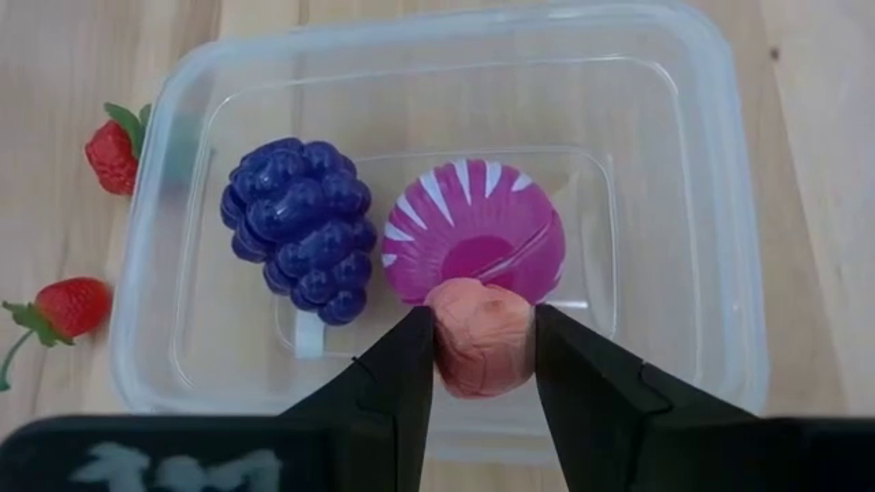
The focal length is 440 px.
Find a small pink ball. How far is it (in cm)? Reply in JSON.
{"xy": [484, 356], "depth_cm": 9.6}
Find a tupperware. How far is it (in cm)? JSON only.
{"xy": [579, 90], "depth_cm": 17.4}
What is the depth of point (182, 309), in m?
0.187
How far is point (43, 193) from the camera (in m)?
0.216
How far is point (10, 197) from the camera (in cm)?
21.9
